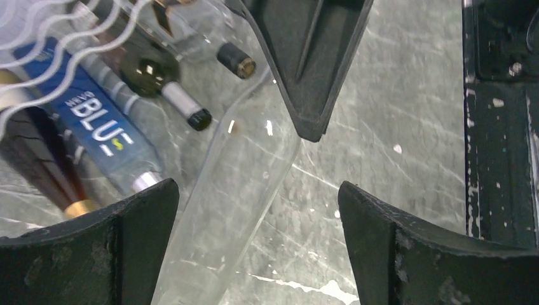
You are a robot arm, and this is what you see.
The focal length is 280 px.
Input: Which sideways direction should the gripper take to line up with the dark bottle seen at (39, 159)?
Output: left
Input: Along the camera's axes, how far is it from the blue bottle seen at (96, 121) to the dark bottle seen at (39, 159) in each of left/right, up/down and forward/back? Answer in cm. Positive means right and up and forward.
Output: -8.4, -4.5, 1.9
